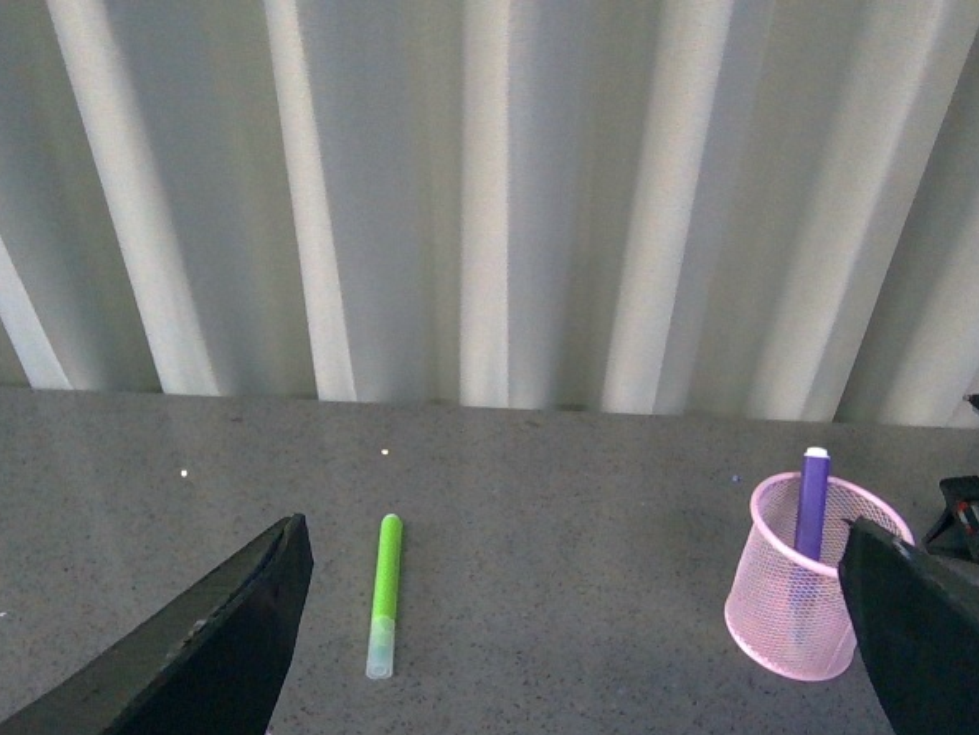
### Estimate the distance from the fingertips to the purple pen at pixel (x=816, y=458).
about 35.2 centimetres

